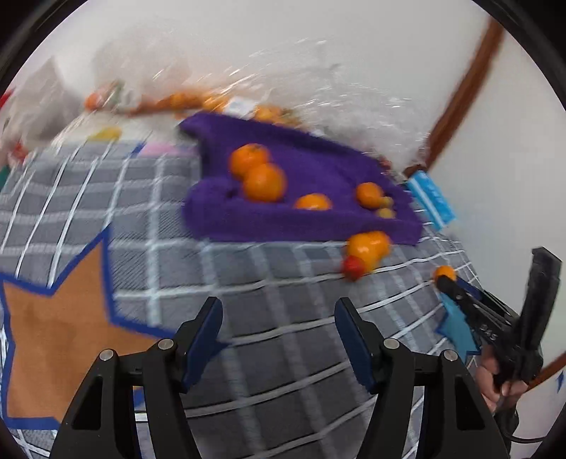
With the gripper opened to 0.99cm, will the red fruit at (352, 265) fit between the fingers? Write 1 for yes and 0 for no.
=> 0
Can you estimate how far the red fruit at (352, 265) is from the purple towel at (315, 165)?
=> 20.2cm.
